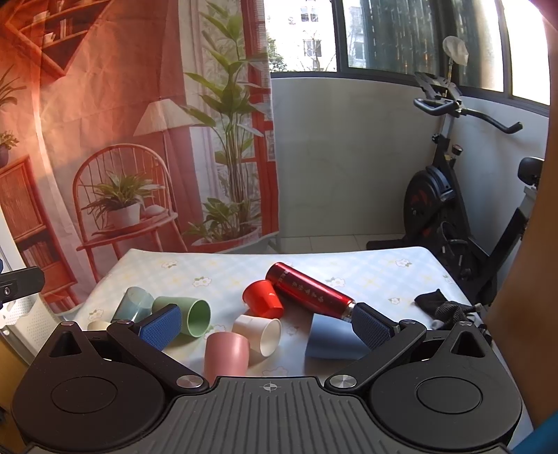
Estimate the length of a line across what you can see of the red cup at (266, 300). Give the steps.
Real size ≈ 5.9 cm
Opposite edges: (249, 310), (277, 294)
Size in pixels = √((277 - 249)² + (310 - 294)²) = 32 px
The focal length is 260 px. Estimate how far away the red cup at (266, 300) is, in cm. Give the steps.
Depth = focal length · real size / size in pixels = 260 · 5.9 / 32 = 47.9 cm
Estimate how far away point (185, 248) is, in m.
1.143
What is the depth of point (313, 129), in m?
1.320
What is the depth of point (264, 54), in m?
0.908
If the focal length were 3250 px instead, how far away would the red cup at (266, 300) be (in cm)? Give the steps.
Depth = focal length · real size / size in pixels = 3250 · 5.9 / 32 = 599.2 cm
